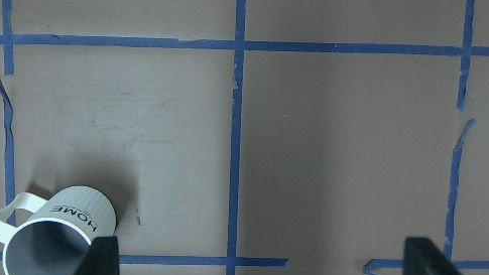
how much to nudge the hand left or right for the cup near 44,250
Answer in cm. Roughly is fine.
19 cm left
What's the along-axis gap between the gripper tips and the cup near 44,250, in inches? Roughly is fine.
roughly 12 in
